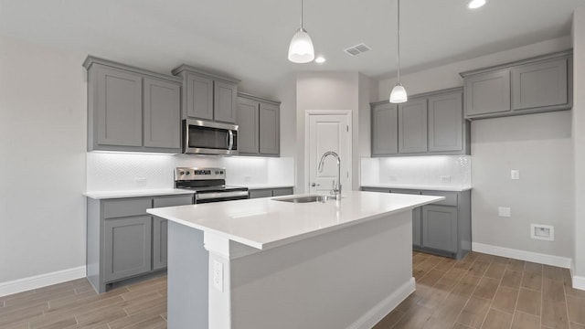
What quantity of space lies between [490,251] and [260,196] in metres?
3.27

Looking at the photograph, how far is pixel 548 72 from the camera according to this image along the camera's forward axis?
3.24 m

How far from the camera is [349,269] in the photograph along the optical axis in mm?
1970

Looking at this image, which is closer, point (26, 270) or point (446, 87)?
point (26, 270)

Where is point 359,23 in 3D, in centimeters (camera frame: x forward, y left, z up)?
(318, -74, 156)

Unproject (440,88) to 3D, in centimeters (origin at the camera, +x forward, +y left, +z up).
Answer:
(441, -226, 117)

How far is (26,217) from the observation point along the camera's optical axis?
2863 mm

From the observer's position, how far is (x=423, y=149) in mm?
4312

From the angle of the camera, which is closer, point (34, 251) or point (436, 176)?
point (34, 251)

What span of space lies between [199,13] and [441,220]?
3820 mm

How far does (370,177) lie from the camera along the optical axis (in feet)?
16.3

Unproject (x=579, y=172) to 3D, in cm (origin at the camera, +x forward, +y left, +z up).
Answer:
(283, -282, -8)

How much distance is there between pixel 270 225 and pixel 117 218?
2.20m

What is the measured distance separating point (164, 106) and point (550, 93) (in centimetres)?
444

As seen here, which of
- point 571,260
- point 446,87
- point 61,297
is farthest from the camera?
point 446,87

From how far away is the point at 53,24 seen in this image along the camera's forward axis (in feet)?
9.25

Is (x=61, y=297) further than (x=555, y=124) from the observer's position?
No

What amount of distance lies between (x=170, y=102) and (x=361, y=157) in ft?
9.63

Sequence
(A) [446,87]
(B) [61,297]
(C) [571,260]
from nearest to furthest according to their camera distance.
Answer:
(B) [61,297] → (C) [571,260] → (A) [446,87]

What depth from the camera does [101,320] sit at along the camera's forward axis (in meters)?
2.28

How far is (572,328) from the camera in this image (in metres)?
2.12

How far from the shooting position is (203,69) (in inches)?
156

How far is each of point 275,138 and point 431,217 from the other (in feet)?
8.65
